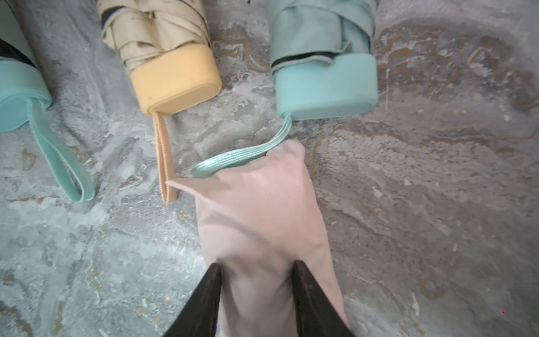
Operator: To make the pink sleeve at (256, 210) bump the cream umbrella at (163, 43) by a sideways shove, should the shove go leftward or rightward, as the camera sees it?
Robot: leftward
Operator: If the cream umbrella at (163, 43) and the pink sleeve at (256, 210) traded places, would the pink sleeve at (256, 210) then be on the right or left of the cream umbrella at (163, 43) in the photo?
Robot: left
